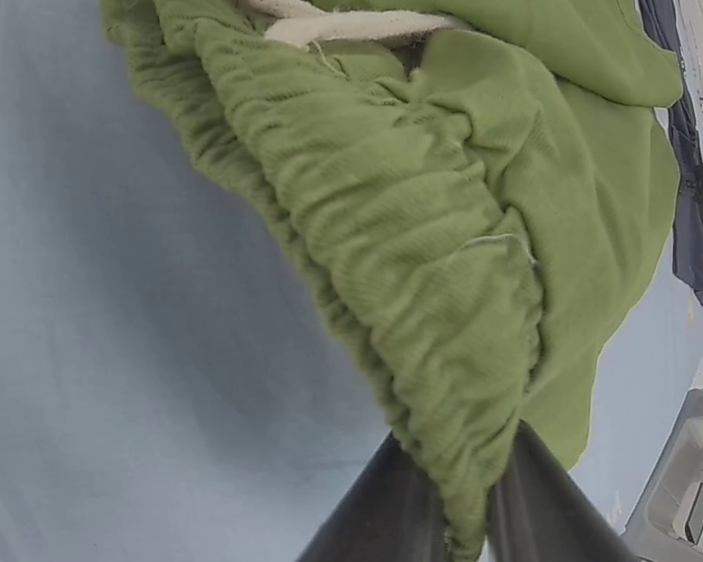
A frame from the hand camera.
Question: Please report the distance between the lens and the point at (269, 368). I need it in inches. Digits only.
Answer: 5.2

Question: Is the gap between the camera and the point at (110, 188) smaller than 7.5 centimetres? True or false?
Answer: False.

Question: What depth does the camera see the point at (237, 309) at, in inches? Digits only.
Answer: 4.9

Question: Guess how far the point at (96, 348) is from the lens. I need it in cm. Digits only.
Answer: 10.3

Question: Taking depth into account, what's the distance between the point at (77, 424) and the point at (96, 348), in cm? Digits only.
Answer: 1.8

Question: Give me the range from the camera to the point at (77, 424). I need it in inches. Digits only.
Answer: 3.9

